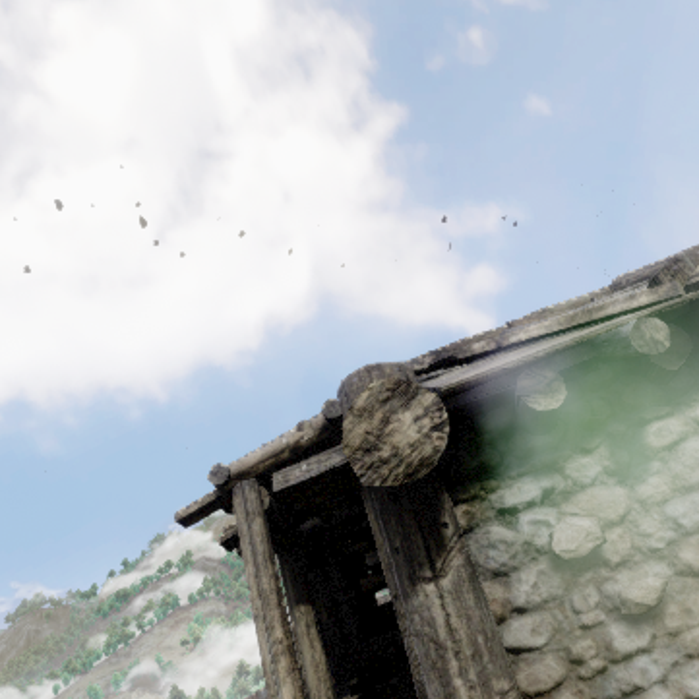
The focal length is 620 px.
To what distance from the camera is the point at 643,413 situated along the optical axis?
12.6ft

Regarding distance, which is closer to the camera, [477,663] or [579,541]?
[477,663]

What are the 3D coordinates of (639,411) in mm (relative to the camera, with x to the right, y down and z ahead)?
(1928, 415, 3841)

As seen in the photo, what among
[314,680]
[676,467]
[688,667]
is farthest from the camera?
[314,680]

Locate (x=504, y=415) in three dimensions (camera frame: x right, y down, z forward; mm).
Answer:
(1044, 441, 4007)

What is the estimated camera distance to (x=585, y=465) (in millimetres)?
3728

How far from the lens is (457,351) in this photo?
5.37 meters

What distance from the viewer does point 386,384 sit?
328 centimetres

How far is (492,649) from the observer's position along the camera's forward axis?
3.18 m

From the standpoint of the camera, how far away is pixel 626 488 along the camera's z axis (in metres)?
3.60

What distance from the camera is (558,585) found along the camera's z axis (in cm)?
338

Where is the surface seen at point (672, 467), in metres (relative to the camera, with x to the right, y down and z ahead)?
(2.03, 0.75, 3.61)

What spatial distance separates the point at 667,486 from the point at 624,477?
0.26 meters

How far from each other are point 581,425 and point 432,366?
200 cm

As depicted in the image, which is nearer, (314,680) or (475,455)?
(475,455)

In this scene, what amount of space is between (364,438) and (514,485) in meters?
1.13

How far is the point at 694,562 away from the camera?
3304mm

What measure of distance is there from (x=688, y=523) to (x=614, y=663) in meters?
0.93

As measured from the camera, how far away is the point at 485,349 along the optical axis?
16.5 ft

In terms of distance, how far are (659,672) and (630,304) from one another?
2.17 meters

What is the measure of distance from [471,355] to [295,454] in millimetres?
5048

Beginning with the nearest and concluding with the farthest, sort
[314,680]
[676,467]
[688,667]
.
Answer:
[688,667]
[676,467]
[314,680]
